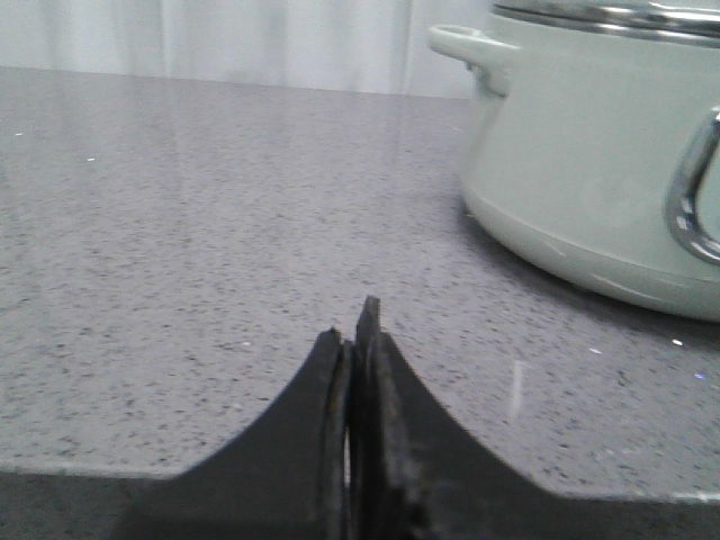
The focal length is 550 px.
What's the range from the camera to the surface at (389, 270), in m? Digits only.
0.313
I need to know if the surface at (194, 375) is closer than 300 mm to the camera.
yes
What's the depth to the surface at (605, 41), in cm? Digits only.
23.9
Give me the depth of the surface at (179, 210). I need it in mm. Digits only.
367
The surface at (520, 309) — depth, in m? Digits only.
0.284
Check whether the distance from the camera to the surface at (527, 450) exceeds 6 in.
yes
